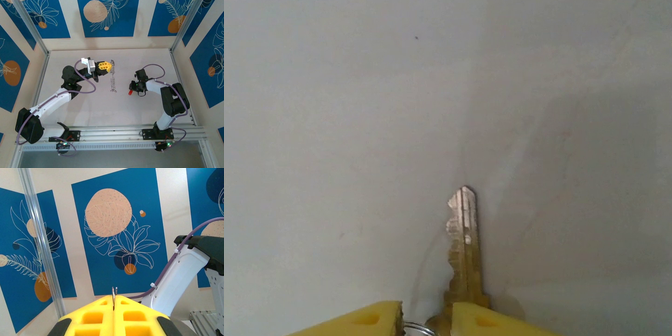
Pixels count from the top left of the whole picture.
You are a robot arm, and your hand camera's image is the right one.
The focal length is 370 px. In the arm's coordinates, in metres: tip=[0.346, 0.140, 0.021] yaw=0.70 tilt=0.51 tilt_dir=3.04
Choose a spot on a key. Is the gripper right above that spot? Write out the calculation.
Key: pixel (463, 244)
Going straight down, the gripper lands at: (438, 306)
Gap right in the picture ≈ 0.007 m
Gap up in the picture ≈ 0.019 m
Picture right, in the arm's axes = (cos(yaw), sin(yaw)) = (cos(0.70), sin(0.70)) = (0.765, 0.644)
Picture up, in the arm's axes = (-sin(yaw), cos(yaw)) = (-0.644, 0.765)
Move = gap right × picture right + gap up × picture up = 0.007 × (0.765, 0.644) + 0.019 × (-0.644, 0.765) = (-0.007, 0.019) m
Goal = tip + move = (0.346, 0.140) + (-0.007, 0.019) = (0.339, 0.159) m
Distance to move = √((-0.007)² + 0.019²) = 0.02025 m
Lined up (within 0.02 m)? 0.02025 ≥ 0.02, so no
